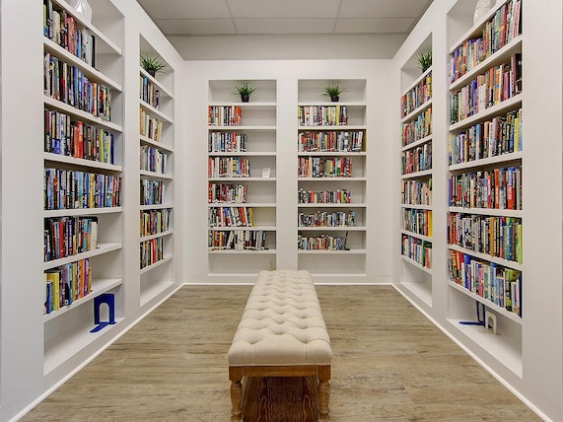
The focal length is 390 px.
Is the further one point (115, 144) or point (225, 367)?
point (115, 144)

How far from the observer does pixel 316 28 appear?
5114 millimetres

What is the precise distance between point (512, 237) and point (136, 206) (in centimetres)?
298

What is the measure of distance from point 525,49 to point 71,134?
9.32 feet

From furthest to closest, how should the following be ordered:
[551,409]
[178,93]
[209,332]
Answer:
[178,93] > [209,332] > [551,409]

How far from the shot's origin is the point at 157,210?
4.35 meters

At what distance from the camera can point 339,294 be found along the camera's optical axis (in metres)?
4.52

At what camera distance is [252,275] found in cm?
502

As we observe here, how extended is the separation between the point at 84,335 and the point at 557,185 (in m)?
3.12

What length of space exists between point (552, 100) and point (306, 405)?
200 cm

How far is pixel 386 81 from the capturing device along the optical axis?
498cm

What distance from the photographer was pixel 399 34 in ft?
17.4

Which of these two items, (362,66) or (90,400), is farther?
(362,66)

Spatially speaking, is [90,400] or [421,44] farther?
[421,44]

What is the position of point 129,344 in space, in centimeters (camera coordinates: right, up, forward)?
(-115, -101, 297)

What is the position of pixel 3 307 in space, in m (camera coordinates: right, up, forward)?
(-1.35, -0.47, 1.90)

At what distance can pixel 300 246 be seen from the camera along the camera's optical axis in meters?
5.04

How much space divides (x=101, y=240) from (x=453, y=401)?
9.31ft

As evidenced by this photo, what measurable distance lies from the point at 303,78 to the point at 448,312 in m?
3.24

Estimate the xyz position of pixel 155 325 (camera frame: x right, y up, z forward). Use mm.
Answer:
(-1100, -1001, 3411)

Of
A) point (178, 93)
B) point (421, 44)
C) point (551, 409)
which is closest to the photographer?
point (551, 409)

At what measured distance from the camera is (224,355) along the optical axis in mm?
2737

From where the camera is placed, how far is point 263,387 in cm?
221
